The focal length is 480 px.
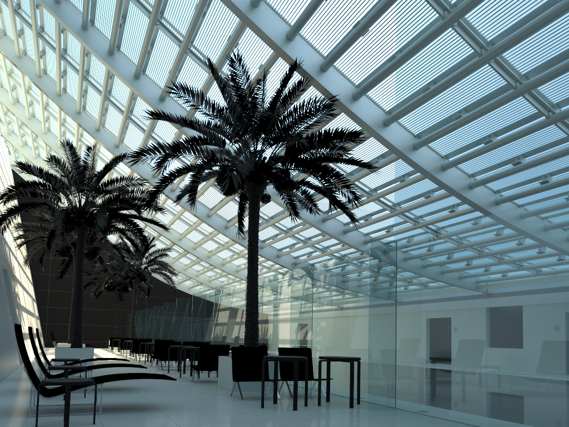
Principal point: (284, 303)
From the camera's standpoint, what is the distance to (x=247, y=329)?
10190mm

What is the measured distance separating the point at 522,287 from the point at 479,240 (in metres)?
0.92

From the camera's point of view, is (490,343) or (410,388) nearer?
(490,343)

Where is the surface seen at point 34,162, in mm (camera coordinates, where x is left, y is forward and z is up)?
(15569, 30198, 8789)

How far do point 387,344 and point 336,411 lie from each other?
4.39 feet

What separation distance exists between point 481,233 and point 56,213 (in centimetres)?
1121

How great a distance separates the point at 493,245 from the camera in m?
5.99

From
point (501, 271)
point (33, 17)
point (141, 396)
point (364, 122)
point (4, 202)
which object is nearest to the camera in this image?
point (501, 271)

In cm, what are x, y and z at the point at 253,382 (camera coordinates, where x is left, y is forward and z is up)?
(61, 963, -156)

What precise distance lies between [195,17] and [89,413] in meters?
9.54

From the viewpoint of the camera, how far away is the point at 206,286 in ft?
123

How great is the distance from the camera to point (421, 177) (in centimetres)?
1268

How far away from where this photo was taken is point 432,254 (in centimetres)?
698

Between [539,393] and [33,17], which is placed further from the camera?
[33,17]

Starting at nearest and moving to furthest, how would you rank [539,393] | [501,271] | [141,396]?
[539,393], [501,271], [141,396]

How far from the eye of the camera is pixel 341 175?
10.9 meters

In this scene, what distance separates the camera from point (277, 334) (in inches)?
467

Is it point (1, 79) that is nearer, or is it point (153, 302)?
point (1, 79)

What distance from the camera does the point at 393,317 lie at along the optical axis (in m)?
7.65

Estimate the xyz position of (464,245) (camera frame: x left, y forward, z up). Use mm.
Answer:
(-2386, 6430, 773)

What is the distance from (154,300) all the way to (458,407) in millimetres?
35347

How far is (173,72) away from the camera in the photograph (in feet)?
44.7

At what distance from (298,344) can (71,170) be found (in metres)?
8.10
